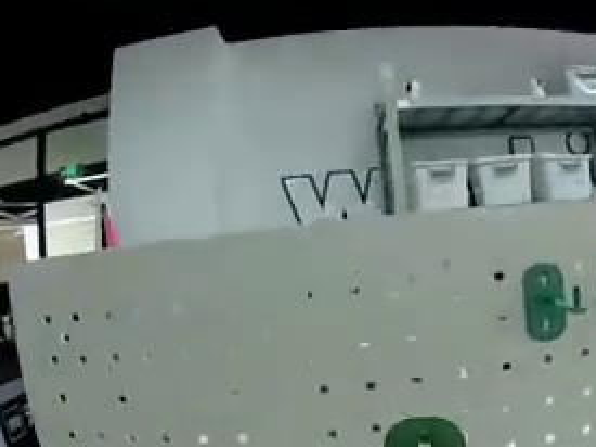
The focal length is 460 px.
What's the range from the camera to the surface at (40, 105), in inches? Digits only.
134
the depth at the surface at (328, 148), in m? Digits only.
2.73
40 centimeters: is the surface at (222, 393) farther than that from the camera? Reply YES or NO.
NO
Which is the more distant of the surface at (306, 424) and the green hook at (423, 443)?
surface at (306, 424)
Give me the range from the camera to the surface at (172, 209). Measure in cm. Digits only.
268
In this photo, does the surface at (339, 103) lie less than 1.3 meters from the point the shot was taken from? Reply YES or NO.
NO
